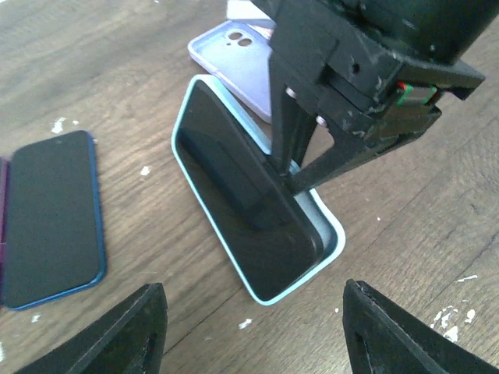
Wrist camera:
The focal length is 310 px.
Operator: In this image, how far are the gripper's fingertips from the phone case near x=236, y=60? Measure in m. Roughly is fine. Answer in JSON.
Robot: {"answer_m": 0.30}
